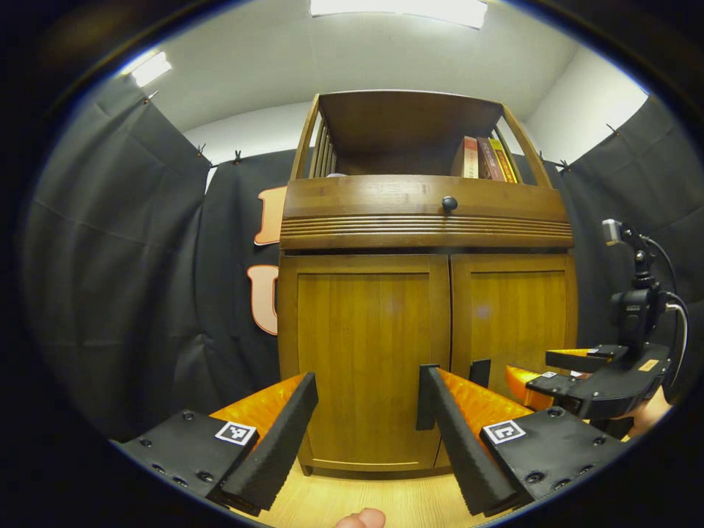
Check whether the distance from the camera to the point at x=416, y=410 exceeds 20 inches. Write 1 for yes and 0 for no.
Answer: 0
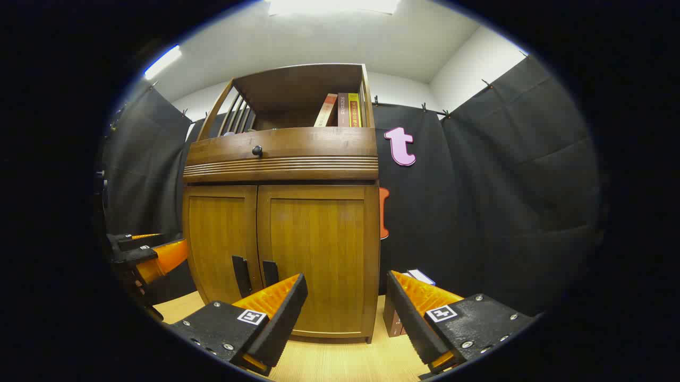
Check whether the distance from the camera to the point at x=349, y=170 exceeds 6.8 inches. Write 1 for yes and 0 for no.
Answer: 1
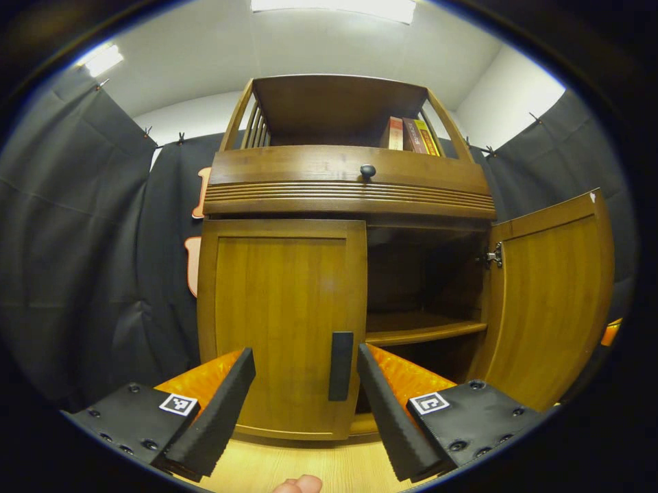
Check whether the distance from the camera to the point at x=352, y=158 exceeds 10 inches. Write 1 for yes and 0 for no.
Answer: 1
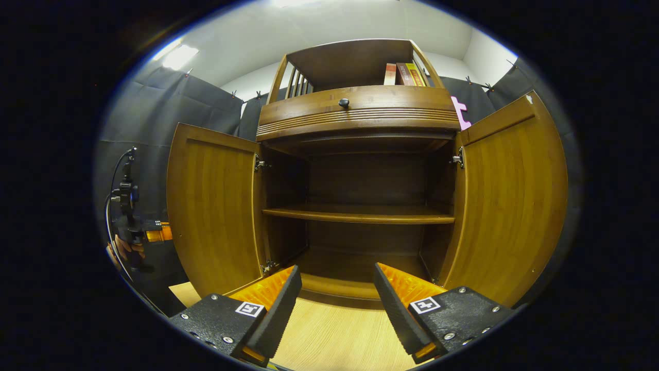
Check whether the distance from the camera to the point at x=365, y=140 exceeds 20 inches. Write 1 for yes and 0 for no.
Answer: 0
